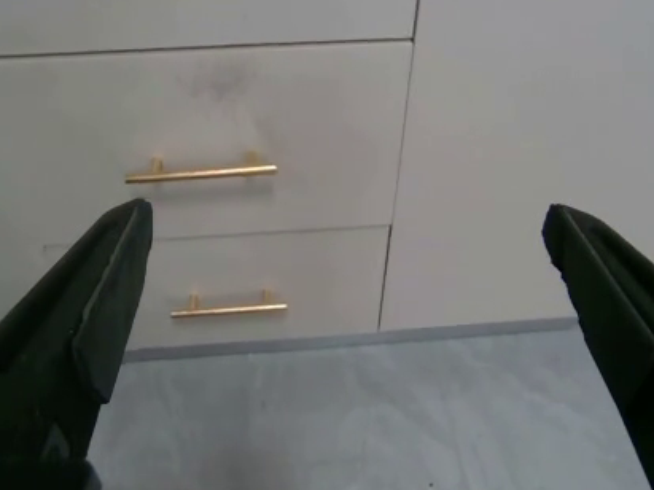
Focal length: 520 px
Do you think the point at (376, 338) or the point at (455, 183) is closer to the camera? Answer in a sentence. Answer: The nearer to the camera, of the point at (376, 338) and the point at (455, 183), is the point at (455, 183).
how far apart the point at (360, 266) and the point at (455, 183)
No need to be exact. Answer in a sentence. Answer: The point at (360, 266) and the point at (455, 183) are 15 centimetres apart.
Give me the depth of the point at (244, 66). No need to be exact. Answer in a sentence. Answer: Seen from the camera, the point at (244, 66) lies at a depth of 43 centimetres.
